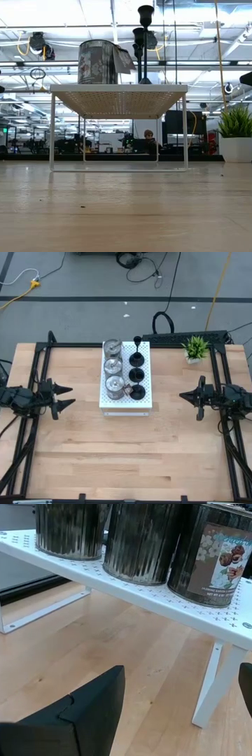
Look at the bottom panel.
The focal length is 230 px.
Camera frame question: should the TCP go up or down to point at the silver cups at (137, 539)? -> Needs to go up.
Is the silver cups at (137, 539) positioned to the left or right of the gripper in this frame? -> Should be left.
How far forward is the silver cups at (137, 539), measured from the fingertips along where the gripper points? Roughly is fine. -> Still 132 mm.
